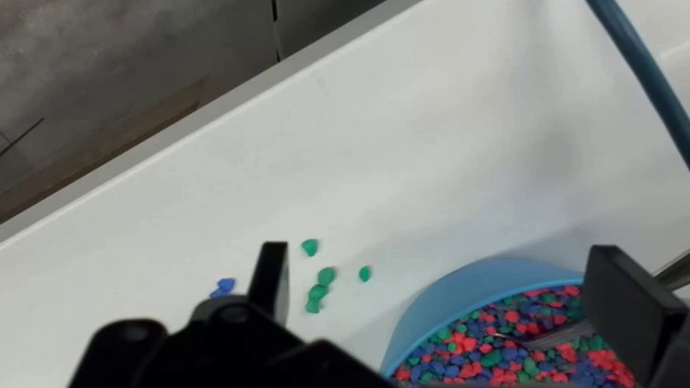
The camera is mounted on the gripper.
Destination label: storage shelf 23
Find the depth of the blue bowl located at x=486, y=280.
26.1 cm
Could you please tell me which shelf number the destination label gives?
Shelf 23
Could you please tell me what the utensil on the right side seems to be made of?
Shiny metal
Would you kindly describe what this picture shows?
A black gripper is above a white surface with a blue bowl full of small red, green and blue pieces, a metal spoon in the bowl, and a few loose green and blue pieces nearby.
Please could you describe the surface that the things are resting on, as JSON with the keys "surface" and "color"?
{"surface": "smooth tabletop", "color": "white"}
